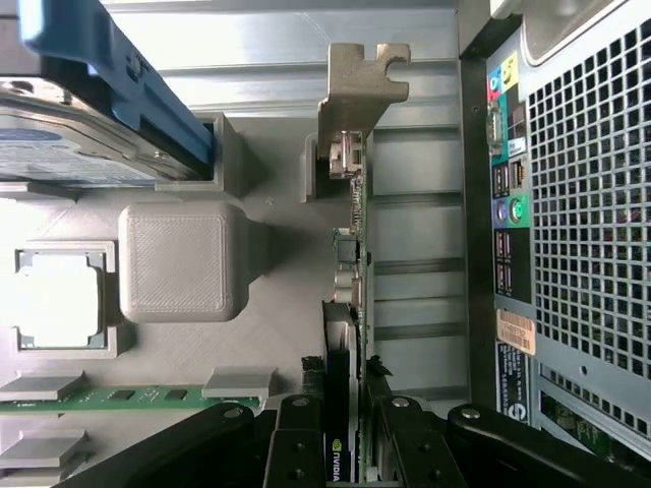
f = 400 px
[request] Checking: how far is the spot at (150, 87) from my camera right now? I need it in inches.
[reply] 4.7 in
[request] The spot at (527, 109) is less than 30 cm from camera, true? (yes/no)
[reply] yes
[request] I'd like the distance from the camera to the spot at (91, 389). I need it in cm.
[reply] 22.6 cm
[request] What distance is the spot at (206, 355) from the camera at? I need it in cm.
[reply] 23.6 cm
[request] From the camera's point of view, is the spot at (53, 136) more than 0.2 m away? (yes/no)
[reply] no
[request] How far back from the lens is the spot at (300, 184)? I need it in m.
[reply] 0.235 m
